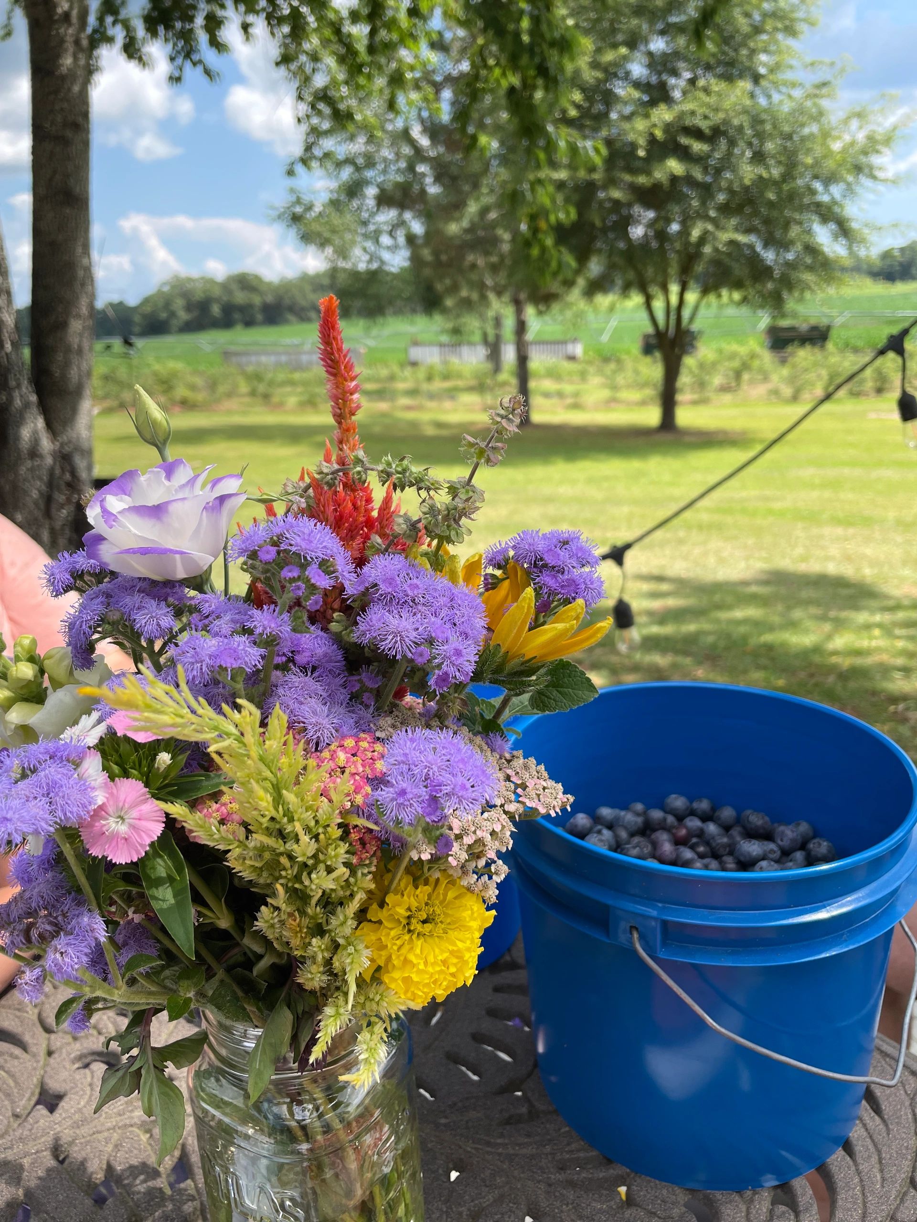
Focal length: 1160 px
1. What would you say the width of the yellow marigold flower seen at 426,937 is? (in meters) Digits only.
0.050
